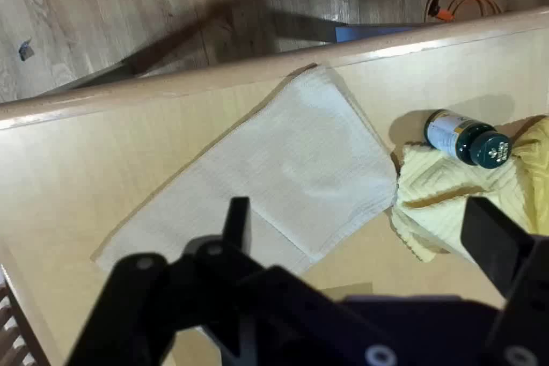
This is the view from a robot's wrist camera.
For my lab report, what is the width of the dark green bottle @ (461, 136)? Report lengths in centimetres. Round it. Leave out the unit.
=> 5
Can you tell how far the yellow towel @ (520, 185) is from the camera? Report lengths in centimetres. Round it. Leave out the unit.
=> 49
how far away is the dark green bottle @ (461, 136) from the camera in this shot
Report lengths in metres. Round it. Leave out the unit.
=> 0.44
